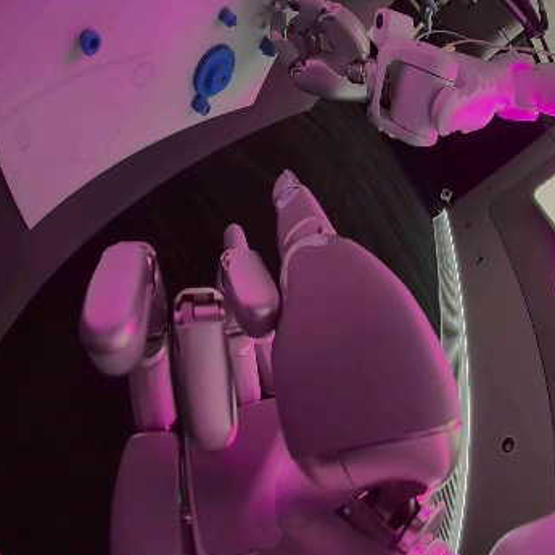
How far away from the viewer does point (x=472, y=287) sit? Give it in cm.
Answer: 139.7 cm
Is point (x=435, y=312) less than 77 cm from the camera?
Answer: No
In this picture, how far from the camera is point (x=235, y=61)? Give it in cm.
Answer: 24.7 cm
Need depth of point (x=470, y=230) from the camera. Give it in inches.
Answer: 67.6 in
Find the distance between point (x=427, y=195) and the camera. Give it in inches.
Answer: 90.5 in
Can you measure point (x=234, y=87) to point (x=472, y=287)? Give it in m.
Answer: 2.083 m
